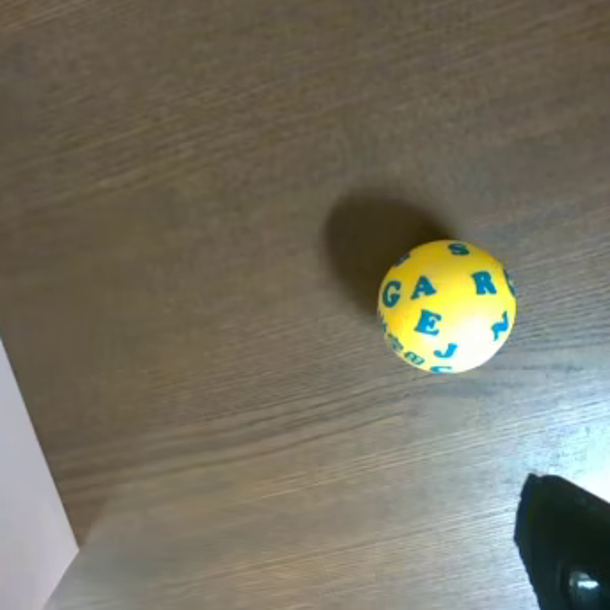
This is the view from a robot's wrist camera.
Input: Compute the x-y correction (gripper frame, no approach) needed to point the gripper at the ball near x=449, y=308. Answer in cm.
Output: Right by 8.6 centimetres, down by 4.5 centimetres.
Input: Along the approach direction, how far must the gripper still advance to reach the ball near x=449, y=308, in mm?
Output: Approximately 163 millimetres.
